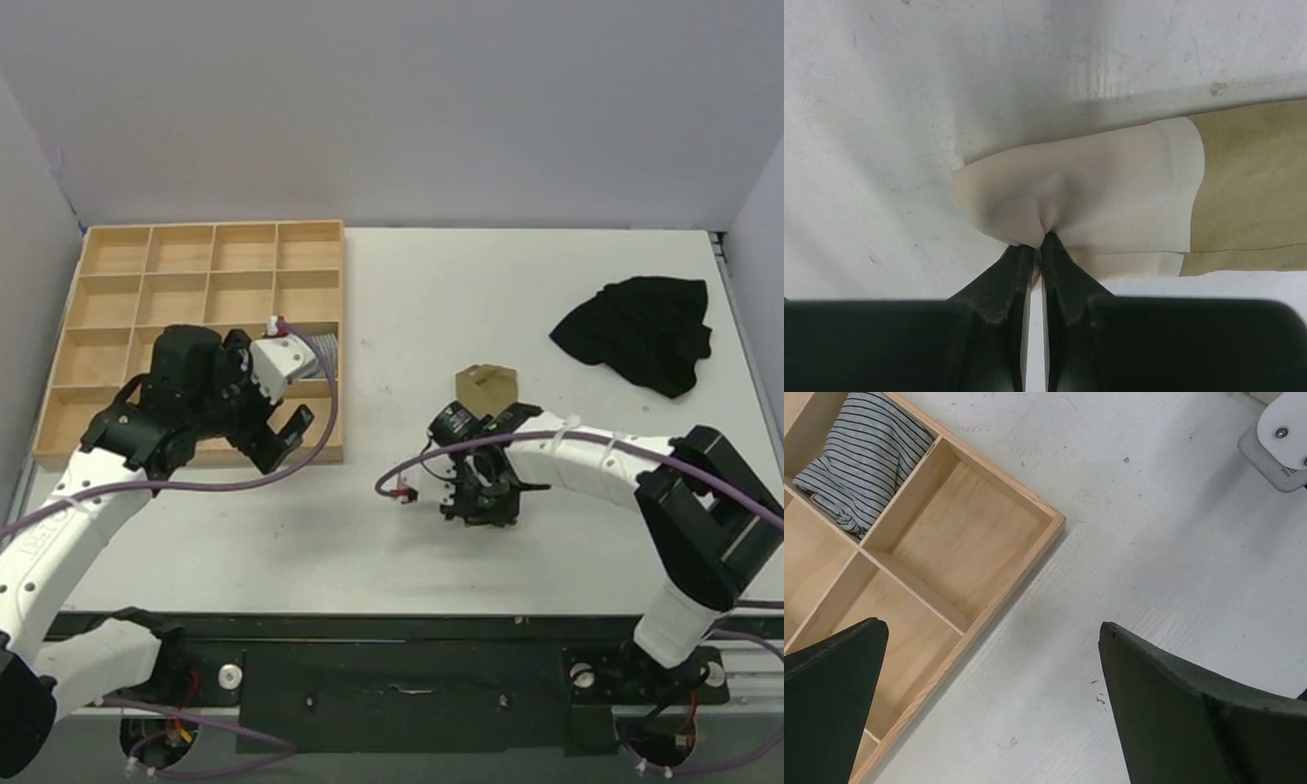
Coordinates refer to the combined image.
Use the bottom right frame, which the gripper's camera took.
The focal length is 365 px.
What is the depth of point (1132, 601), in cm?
29.9
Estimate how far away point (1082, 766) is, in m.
0.305
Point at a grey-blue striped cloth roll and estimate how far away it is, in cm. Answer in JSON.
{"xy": [863, 457], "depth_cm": 28.3}
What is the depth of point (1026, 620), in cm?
31.2
